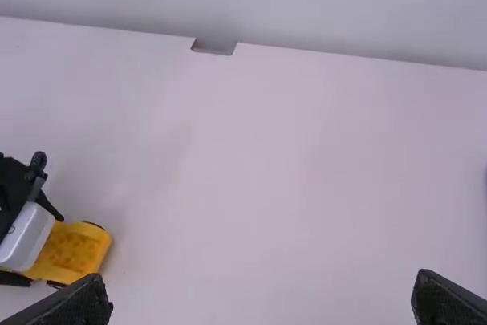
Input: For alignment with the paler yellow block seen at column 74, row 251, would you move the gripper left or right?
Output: left
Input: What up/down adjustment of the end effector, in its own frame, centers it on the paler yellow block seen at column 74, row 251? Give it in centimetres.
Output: 11.8cm down
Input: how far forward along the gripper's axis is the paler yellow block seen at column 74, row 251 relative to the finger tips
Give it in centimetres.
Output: 15.8cm
